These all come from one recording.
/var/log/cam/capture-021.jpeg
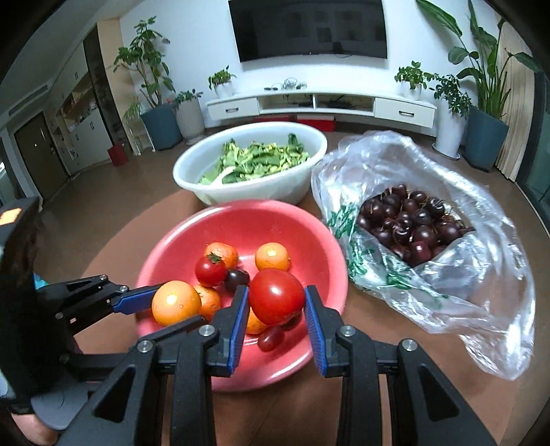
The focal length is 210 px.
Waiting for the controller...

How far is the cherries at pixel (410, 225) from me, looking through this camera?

about 8.0 inches

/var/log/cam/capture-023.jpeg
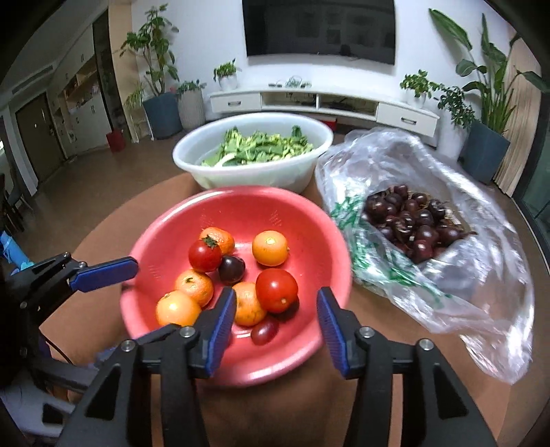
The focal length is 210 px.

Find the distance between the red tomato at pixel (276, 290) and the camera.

about 5.8 inches

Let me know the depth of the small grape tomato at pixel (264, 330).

about 6.4 inches

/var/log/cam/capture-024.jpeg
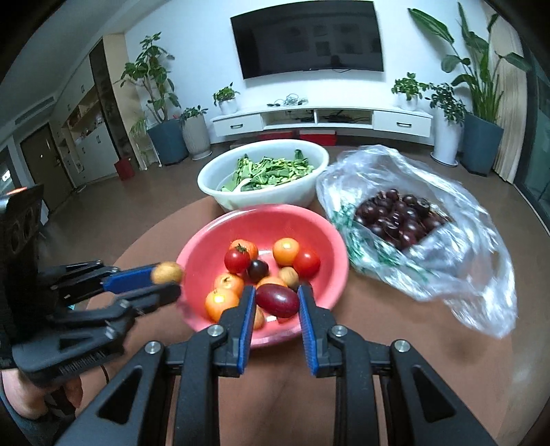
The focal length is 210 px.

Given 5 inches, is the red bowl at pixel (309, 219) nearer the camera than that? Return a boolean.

false

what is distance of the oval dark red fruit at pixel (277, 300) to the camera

about 4.4 inches

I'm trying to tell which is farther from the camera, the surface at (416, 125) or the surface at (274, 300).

the surface at (416, 125)

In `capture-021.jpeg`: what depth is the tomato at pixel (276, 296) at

about 4.1 inches

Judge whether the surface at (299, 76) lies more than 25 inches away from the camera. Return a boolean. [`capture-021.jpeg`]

true

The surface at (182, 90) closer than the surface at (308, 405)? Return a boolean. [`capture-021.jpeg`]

false

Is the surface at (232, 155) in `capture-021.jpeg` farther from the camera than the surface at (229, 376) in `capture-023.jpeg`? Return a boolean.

true

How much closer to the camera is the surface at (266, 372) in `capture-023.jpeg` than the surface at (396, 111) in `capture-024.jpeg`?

45.8 inches

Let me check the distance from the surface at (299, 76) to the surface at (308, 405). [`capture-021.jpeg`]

about 85.4 inches

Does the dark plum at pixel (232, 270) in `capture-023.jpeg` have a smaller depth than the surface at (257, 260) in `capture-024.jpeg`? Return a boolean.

true

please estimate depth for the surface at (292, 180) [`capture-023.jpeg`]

about 9.8 inches

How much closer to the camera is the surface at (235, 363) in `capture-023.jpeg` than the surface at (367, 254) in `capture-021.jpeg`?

2.7 inches

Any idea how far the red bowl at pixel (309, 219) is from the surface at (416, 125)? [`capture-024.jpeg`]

about 69.4 inches

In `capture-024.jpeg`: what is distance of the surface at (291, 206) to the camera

about 11.1 inches

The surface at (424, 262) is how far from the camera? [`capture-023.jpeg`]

about 6.0 inches

